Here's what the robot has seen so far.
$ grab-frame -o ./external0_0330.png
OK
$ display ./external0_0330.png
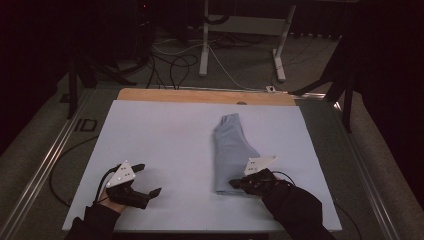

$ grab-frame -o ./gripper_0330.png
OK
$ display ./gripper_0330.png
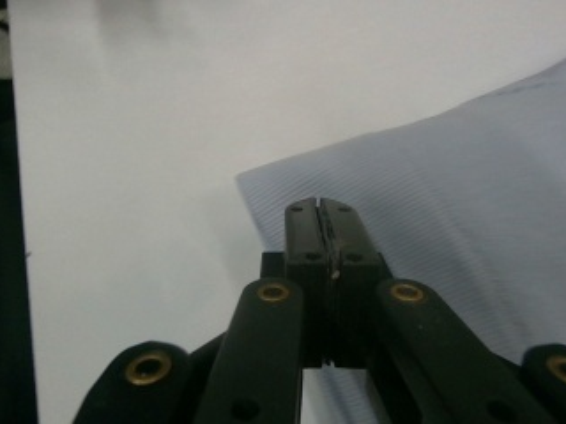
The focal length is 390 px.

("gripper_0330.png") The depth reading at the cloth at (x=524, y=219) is 0.149 metres.
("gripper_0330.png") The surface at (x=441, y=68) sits 0.214 metres from the camera.
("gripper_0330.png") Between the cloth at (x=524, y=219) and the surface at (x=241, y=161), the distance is 0.126 metres.
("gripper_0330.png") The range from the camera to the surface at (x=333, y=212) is 0.095 metres.
